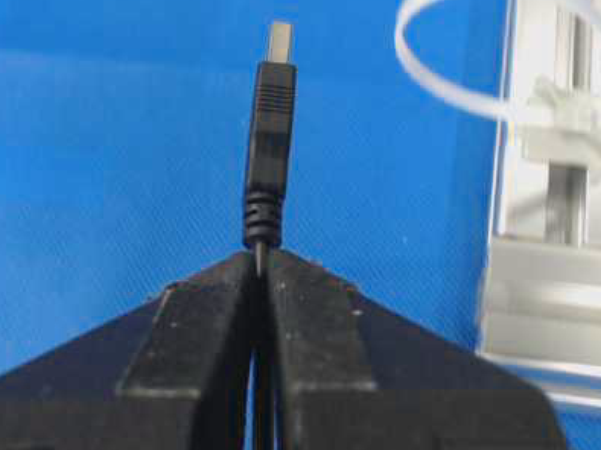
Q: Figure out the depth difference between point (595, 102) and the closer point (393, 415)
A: About 145 millimetres
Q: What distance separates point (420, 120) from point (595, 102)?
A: About 52 millimetres
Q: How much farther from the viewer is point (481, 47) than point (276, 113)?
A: About 108 millimetres
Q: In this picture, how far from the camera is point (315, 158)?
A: About 260 millimetres
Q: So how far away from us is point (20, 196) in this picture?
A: About 260 millimetres
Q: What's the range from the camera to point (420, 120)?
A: About 263 millimetres
